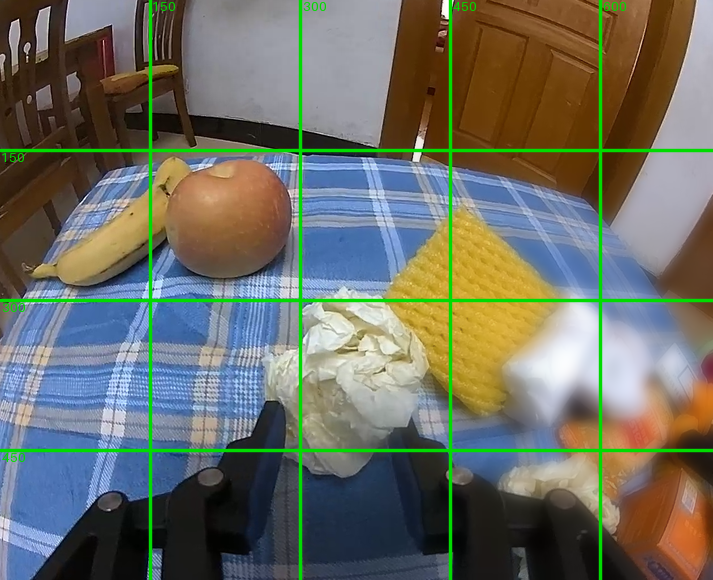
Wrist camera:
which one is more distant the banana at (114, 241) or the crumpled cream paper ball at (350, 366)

the banana

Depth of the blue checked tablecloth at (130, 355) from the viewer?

about 0.149 m

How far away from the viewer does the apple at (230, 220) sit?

about 0.161 m

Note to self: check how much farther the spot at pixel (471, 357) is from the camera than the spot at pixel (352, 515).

about 0.025 m

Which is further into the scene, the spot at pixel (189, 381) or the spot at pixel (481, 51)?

the spot at pixel (481, 51)

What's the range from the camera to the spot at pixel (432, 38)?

about 1.059 m

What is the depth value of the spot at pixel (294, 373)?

about 0.107 m

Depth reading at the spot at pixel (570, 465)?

about 0.094 m

